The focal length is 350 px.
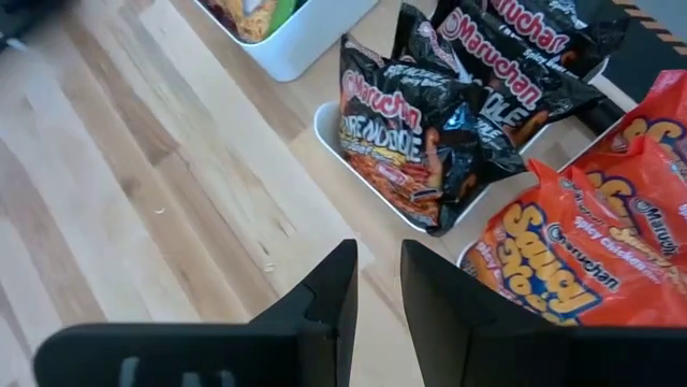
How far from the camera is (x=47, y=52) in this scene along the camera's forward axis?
448 millimetres

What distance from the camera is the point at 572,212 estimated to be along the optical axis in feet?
0.632

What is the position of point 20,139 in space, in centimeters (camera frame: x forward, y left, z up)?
(43.0, 41.0, 7.1)

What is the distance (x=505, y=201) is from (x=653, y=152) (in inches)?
4.82

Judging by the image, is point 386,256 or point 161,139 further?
point 161,139

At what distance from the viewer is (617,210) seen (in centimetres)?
21.9

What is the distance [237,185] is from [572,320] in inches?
12.24

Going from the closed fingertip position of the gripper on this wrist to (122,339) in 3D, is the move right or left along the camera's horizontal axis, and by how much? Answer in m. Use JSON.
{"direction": "left", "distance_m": 0.034}

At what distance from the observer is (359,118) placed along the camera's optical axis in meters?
0.269

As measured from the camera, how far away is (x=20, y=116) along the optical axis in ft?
1.432

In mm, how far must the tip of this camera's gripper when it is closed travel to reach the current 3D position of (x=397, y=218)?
229

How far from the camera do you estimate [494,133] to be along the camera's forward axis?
0.744 feet

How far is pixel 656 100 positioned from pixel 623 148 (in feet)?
0.110

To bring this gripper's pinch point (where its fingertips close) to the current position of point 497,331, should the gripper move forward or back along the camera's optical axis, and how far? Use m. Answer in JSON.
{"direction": "back", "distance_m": 0.053}

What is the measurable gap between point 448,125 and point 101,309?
0.398 meters

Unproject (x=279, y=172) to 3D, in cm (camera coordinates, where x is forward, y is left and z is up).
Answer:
(36.4, 7.4, 2.4)

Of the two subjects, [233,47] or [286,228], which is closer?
[286,228]

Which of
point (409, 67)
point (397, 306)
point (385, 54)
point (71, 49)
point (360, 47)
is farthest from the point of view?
point (71, 49)

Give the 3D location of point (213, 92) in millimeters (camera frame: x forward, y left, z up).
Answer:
(396, 156, 117)

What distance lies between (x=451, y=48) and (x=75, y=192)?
17.05 inches

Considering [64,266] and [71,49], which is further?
[71,49]

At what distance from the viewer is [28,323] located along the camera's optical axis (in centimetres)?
38.2

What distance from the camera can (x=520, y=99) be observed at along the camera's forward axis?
0.811ft

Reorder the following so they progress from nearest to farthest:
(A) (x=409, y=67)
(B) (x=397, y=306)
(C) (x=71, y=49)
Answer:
(A) (x=409, y=67) < (B) (x=397, y=306) < (C) (x=71, y=49)

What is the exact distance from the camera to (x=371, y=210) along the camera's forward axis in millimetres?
341

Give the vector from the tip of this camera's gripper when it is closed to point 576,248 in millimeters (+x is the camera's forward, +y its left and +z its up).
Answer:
(81, -113, -10)
